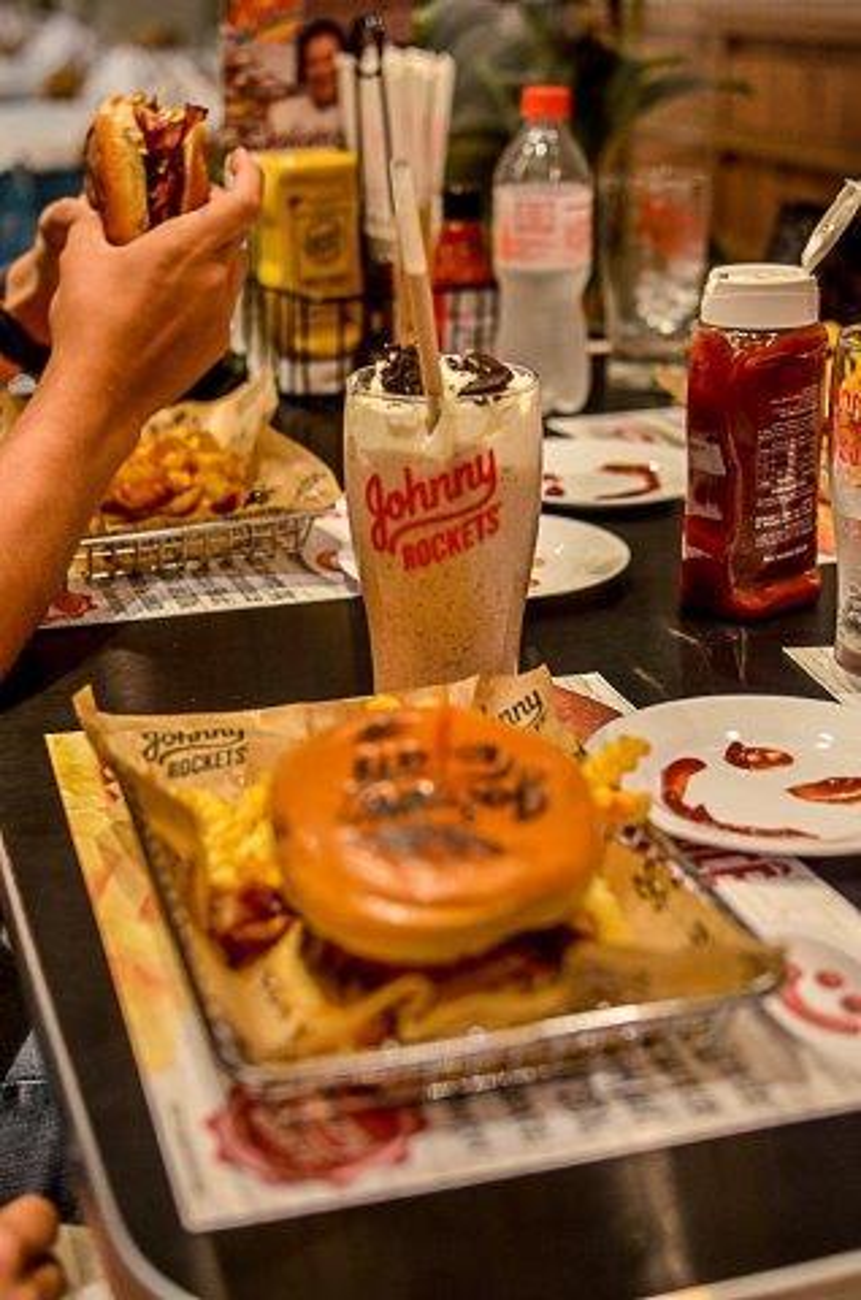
the red ketchup bottle at (x=754, y=442) physical width (m): 0.063
required jaw opening for the hamburger at (x=399, y=884) (m): 0.111
max dimension of the red ketchup bottle at (x=754, y=442) (m): 0.170
farther from viewpoint the red ketchup bottle at (x=754, y=442) vs the paper liner with johnny rockets logo at (x=277, y=979): red ketchup bottle
the sesame-free glossy bun at (x=431, y=835) aperture needed (m): 0.108
the milkshake cup with logo at (x=442, y=515) span across (m): 0.081
larger camera distance the milkshake cup with logo at (x=442, y=515) or the metal serving tray at (x=475, y=1046): milkshake cup with logo
